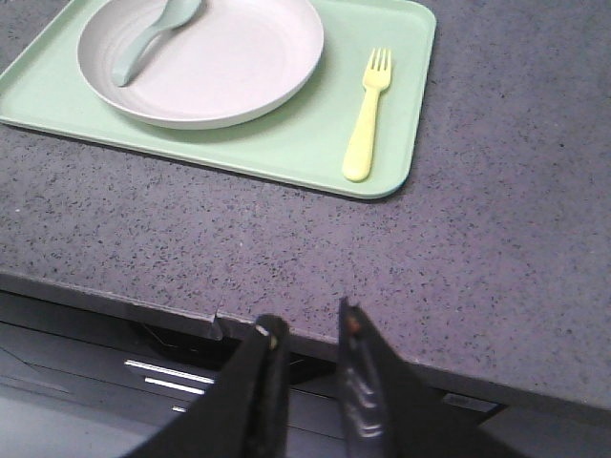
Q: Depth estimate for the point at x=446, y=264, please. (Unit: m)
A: 0.339 metres
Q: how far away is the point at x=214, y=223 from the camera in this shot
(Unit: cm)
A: 36.0 centimetres
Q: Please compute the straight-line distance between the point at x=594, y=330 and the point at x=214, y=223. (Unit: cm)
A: 27.3 centimetres
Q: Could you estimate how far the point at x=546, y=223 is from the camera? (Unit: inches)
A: 14.1 inches
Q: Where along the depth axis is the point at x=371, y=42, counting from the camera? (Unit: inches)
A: 18.9 inches
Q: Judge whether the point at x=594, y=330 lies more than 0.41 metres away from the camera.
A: No
